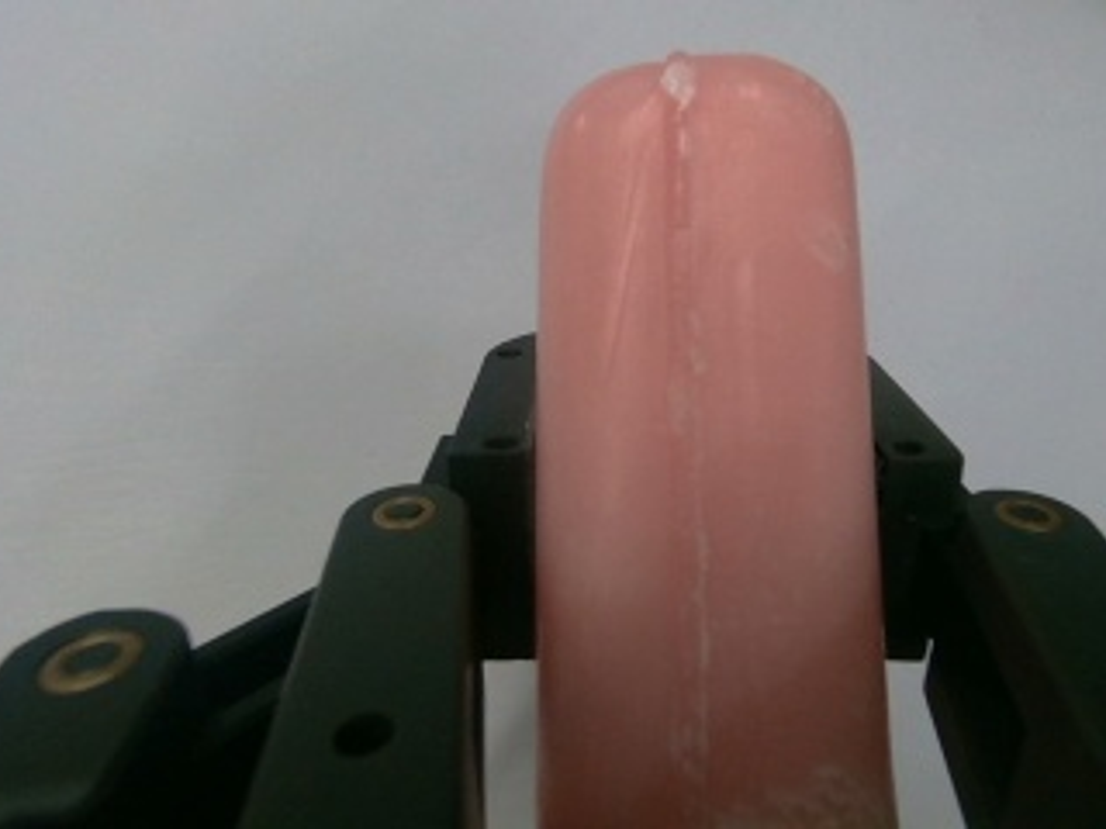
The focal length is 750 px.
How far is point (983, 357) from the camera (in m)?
0.159
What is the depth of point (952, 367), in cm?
15.8
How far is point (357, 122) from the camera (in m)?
0.160
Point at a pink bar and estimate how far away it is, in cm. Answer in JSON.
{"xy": [710, 557], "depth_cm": 6.8}
